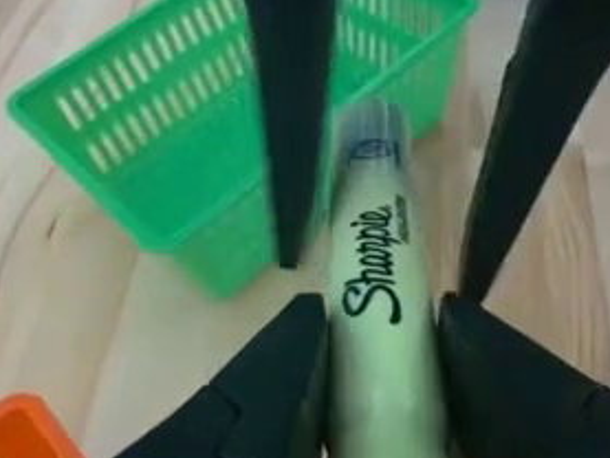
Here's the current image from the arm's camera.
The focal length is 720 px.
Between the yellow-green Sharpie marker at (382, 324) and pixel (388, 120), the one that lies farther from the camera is pixel (388, 120).
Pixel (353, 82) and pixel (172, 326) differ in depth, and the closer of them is pixel (172, 326).
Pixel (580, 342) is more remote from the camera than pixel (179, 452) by 169 mm.
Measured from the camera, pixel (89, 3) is 411 mm away.
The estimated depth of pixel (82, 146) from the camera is 295 mm.
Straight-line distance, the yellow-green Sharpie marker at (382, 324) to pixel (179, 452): 41 mm.
